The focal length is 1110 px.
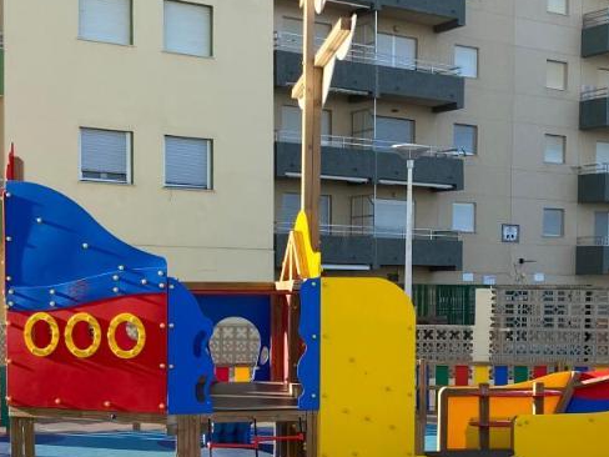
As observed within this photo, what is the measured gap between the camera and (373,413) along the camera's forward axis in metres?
10.7

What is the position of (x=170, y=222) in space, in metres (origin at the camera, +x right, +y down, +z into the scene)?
(-3.16, -0.10, 26.98)

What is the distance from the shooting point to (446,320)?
34.3 m

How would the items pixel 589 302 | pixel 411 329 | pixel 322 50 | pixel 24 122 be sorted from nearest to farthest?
pixel 411 329
pixel 322 50
pixel 589 302
pixel 24 122

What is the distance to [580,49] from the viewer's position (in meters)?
40.1

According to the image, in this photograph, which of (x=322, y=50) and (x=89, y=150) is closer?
(x=322, y=50)

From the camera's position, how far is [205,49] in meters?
27.8

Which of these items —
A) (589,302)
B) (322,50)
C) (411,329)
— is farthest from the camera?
(589,302)

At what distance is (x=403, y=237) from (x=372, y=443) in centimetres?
2480

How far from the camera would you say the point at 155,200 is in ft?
87.9

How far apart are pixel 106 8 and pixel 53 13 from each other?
1.35 metres

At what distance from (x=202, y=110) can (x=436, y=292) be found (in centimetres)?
1140

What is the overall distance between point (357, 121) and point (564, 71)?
887 cm

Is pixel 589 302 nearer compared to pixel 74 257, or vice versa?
pixel 74 257

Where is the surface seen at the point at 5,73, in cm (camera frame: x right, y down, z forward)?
(-636, -327, 2500)

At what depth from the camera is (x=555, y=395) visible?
1199cm

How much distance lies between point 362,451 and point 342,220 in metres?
25.1

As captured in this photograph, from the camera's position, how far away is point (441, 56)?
37146mm

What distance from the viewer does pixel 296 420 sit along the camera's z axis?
10.8m

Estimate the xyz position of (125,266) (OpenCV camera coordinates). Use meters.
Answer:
(-1.67, 0.37, 10.64)

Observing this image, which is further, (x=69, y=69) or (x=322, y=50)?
(x=69, y=69)

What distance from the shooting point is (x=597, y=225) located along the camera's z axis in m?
40.3

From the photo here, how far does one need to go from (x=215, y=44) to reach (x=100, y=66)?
2.96 m
